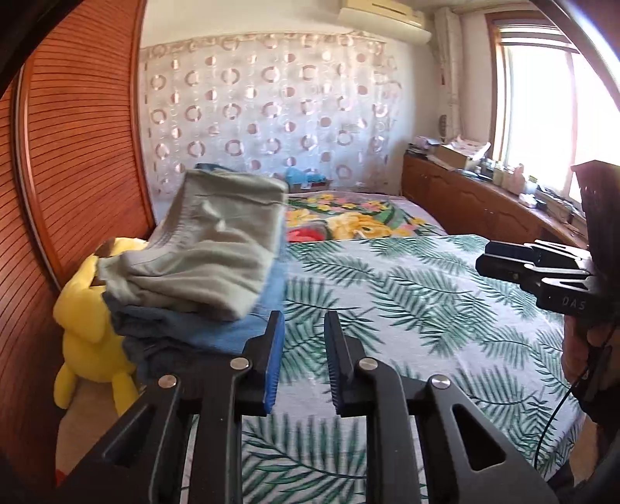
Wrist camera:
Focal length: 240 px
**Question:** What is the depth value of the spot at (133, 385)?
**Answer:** ~175 mm.

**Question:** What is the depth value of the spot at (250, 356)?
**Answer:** ~80 mm.

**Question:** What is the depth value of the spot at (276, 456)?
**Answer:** ~143 mm.

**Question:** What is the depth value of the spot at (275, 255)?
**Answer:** ~232 mm.

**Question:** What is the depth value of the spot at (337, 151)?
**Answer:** ~1890 mm.

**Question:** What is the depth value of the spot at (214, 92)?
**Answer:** ~1456 mm.

